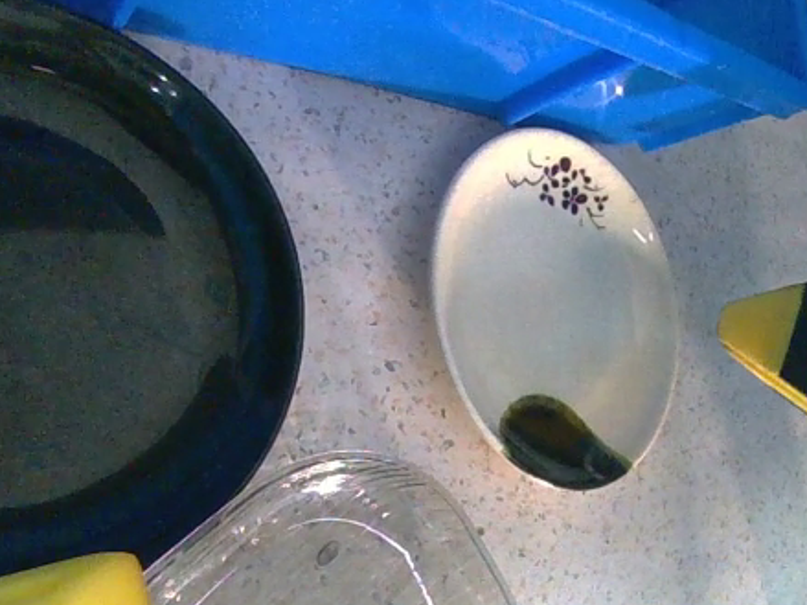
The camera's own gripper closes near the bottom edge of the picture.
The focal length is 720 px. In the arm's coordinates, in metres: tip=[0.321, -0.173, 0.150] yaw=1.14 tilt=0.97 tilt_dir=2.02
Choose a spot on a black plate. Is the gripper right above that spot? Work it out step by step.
Black plate: at (46, 278)
Where the gripper would land: (157, 541)
Error right in the picture ≈ -0.030 m
Error up in the picture ≈ 0.066 m
Picture right, in the arm's axes = (cos(yaw), sin(yaw)) = (cos(1.14), sin(1.14)) = (0.418, 0.909)
Picture up, in the arm's axes = (-sin(yaw), cos(yaw)) = (-0.909, 0.418)
Move = error right × picture right + error up × picture up = -0.030 × (0.418, 0.909) + 0.066 × (-0.909, 0.418) = (-0.073, 0.000) m
Target = tip + move = (0.321, -0.173) + (-0.073, 0.000) = (0.248, -0.173) m
Length of the move = √((-0.073)² + 0.000²) = 0.073 m
Lined up (within 0.02 m)? 0.073 ≥ 0.02, so no
